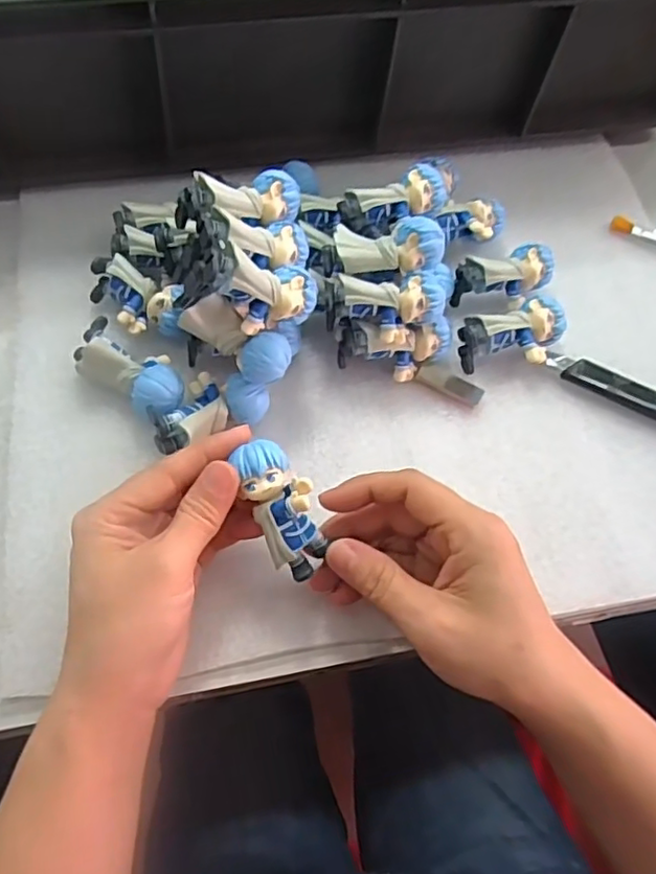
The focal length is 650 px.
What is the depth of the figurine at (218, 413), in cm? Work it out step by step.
Edges: (154, 426), (267, 389)
Real span ≈ 6.2 cm
Span in pixels = √((267 − 154)² + (426 − 389)²) = 119 px
Distance from the camera = focal length × real span / span in pixels = 650 × 6.2 / 119 = 33.9 cm
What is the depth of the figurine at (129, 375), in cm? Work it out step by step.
Edges: (83, 338), (182, 403)
Real span ≈ 6.4 cm
Span in pixels = √((182 − 83)² + (403 − 338)²) = 118 px
Distance from the camera = focal length × real span / span in pixels = 650 × 6.4 / 118 = 35.3 cm
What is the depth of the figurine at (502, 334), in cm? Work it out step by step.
Edges: (458, 348), (566, 323)
Real span ≈ 6.3 cm
Span in pixels = √((566 − 458)² + (348 − 323)²) = 111 px
Distance from the camera = focal length × real span / span in pixels = 650 × 6.3 / 111 = 36.9 cm
